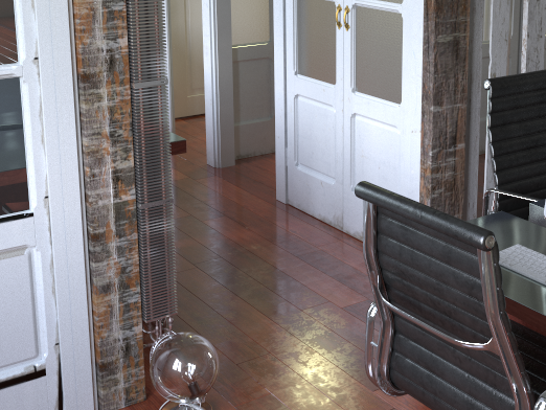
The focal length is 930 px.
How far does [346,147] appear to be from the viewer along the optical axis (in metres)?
4.49

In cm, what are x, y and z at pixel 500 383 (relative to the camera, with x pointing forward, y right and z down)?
(205, 50, 39)

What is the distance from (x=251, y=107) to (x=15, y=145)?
3.15 metres

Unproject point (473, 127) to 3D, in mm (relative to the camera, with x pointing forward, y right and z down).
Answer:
(3662, 803, -309)

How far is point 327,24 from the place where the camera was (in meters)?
4.45

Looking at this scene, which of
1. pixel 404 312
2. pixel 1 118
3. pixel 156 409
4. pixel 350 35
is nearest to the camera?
pixel 404 312

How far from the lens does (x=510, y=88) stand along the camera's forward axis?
3.24m

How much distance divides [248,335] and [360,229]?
1.07 meters

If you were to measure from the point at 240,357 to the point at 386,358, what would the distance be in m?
1.22

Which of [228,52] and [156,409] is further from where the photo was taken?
[228,52]

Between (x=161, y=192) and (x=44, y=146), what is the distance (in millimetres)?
407

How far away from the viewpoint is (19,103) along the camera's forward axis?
2772 millimetres

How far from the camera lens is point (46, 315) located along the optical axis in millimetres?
3000

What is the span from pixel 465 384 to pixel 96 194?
134 centimetres

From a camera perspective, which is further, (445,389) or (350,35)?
(350,35)

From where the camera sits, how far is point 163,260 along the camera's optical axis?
3.12 m

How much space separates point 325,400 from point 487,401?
1.17 metres

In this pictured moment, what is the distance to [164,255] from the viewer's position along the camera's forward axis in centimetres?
311

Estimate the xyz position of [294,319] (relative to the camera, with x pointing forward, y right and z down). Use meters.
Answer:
(3.78, 0.09, 0.45)

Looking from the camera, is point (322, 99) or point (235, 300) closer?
point (235, 300)

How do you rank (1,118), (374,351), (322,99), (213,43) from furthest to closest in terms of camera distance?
(213,43) → (322,99) → (374,351) → (1,118)

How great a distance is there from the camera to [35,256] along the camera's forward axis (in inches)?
116

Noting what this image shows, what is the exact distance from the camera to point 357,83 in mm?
4339
